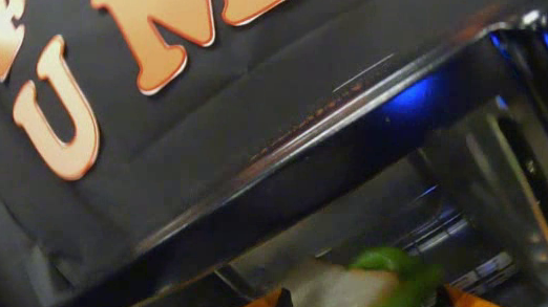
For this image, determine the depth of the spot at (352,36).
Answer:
0.470 meters
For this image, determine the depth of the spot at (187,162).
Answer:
0.579 meters
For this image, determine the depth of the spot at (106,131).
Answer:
0.605 meters
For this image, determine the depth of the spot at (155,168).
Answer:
0.597 meters
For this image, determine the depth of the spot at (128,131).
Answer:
0.593 meters
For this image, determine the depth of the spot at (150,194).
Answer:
0.615 meters
